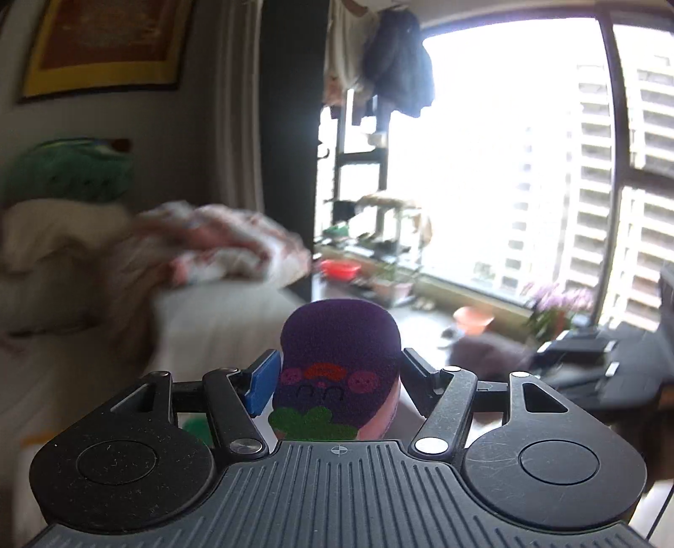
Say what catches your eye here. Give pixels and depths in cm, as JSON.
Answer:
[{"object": "purple sponge", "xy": [339, 363], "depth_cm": 12.9}]

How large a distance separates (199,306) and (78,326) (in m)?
0.607

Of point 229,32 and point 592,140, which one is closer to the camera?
point 229,32

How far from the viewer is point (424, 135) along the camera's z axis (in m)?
2.425

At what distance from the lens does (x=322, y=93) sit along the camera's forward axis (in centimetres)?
101.0

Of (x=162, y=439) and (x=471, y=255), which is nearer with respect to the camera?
(x=162, y=439)

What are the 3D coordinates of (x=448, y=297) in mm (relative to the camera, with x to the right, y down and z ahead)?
(832, 141, 2297)

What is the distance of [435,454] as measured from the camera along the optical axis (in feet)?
0.190

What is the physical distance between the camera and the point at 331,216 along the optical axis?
287.9 cm

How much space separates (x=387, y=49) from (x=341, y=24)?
324 mm

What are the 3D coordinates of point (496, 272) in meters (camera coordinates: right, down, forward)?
(1.213, -0.051, 2.227)

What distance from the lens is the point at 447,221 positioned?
8.119 ft

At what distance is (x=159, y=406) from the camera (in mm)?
69

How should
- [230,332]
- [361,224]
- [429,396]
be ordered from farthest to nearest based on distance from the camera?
[361,224], [230,332], [429,396]

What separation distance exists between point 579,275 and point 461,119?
148.4 centimetres

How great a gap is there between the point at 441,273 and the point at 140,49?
2445 millimetres

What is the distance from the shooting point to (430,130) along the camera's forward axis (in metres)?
2.369

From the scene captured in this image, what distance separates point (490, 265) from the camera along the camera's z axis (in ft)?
7.395
